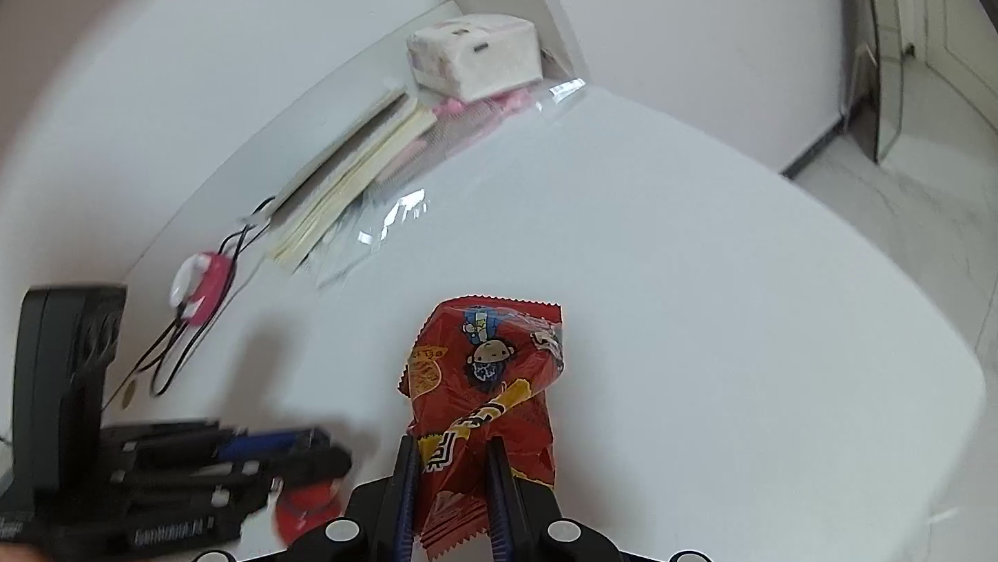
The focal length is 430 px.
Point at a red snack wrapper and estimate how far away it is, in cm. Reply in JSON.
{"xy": [489, 387], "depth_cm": 13.0}
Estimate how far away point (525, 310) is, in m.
0.15
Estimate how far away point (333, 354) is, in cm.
29.8
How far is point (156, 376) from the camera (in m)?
0.45
